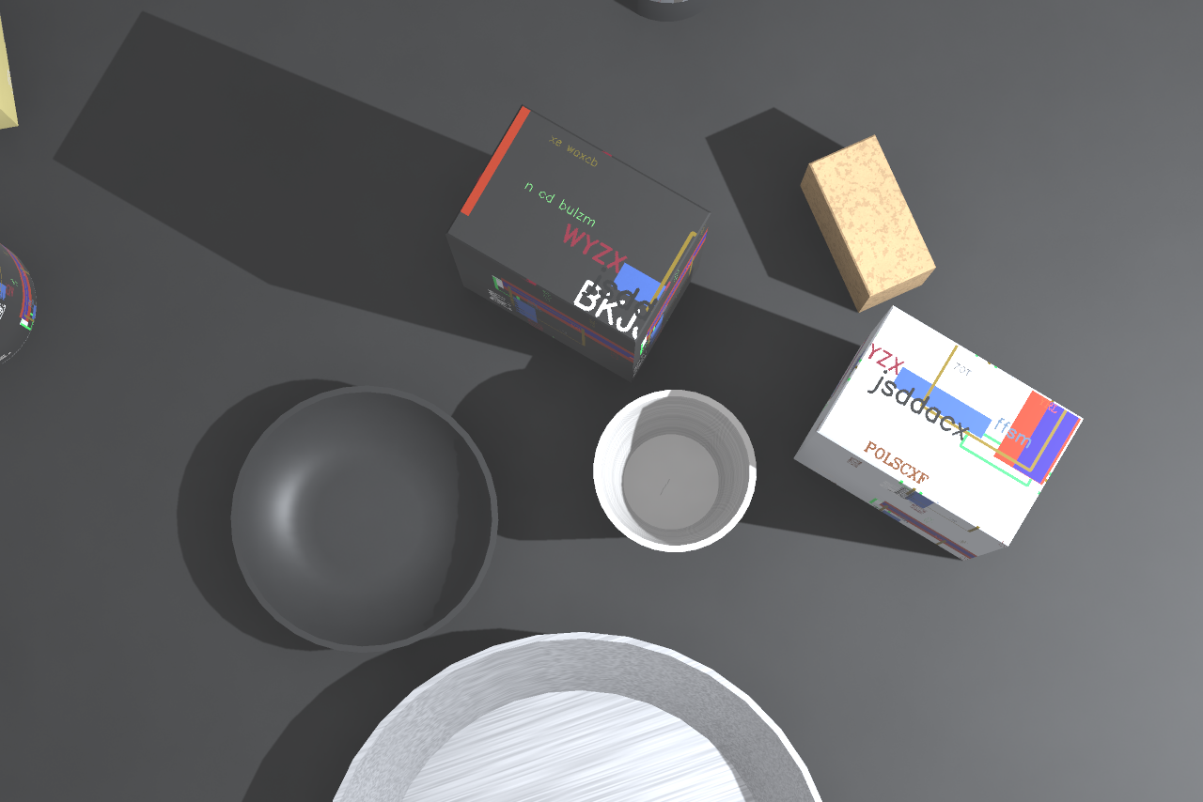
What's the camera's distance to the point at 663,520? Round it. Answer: about 5 ft
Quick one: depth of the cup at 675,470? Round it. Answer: about 5 ft
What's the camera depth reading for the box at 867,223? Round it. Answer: about 4 ft
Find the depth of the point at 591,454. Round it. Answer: about 5 ft
